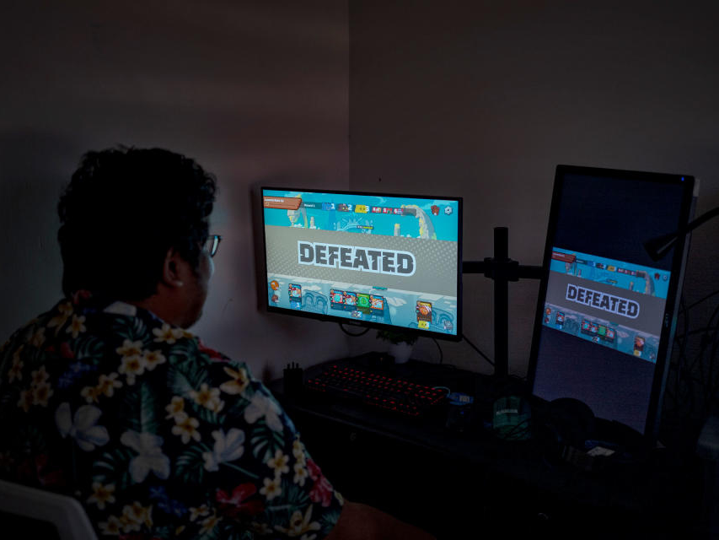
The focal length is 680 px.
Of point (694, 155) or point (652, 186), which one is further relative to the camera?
point (694, 155)

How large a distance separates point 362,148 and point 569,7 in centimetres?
79

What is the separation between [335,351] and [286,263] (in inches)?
18.7

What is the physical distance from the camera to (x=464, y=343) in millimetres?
2189

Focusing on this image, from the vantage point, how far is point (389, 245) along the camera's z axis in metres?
1.89

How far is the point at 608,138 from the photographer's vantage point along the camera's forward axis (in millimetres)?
1805

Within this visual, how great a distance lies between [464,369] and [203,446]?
4.17ft

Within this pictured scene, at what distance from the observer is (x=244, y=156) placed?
2023 millimetres

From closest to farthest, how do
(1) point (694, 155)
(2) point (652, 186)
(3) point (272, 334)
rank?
1. (2) point (652, 186)
2. (1) point (694, 155)
3. (3) point (272, 334)

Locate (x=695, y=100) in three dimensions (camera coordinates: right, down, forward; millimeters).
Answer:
(805, -405, 1657)

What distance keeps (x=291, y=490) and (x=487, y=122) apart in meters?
1.29

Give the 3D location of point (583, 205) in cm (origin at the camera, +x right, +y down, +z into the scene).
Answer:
(51, -15, 158)

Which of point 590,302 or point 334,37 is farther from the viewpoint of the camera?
point 334,37

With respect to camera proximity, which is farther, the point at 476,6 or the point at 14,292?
the point at 476,6

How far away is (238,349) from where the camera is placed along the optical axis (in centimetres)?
208

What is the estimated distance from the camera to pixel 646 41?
5.61ft

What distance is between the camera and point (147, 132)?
5.87 feet

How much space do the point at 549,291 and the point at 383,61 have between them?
38.5 inches

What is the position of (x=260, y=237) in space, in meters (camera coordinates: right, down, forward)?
(-0.31, -0.10, 2.11)

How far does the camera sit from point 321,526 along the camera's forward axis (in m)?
1.18

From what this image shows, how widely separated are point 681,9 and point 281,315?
4.56 ft

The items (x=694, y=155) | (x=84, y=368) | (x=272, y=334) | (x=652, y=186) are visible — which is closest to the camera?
(x=84, y=368)

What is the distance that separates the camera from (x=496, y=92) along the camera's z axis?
198 centimetres
